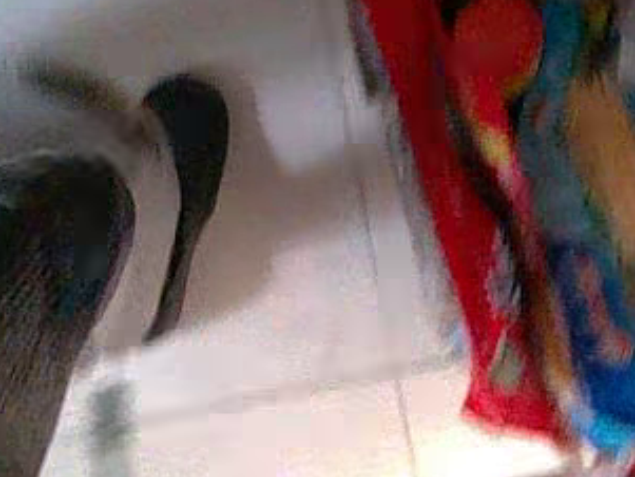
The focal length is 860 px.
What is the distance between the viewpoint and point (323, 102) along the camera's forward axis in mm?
628

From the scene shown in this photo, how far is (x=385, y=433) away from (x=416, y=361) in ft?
0.210

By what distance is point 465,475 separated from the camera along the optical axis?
72.1 centimetres

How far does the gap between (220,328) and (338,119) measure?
0.188 meters

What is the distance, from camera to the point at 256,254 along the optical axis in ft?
2.165

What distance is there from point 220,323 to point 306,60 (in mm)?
216

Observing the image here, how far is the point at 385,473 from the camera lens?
71.4 cm

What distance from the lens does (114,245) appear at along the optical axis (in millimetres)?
105

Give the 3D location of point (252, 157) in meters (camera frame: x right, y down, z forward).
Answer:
(-0.048, -0.062, 0.639)

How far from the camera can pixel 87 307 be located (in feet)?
0.313

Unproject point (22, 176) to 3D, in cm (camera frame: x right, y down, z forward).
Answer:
(-2.9, -0.6, 8.6)

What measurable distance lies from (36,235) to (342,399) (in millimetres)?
633

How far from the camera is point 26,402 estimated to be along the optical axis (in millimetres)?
81

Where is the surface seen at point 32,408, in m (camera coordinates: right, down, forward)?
(-0.027, 0.016, 0.083)

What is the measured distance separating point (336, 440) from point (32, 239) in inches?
25.54

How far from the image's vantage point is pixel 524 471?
0.722 m

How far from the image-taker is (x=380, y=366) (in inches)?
27.15
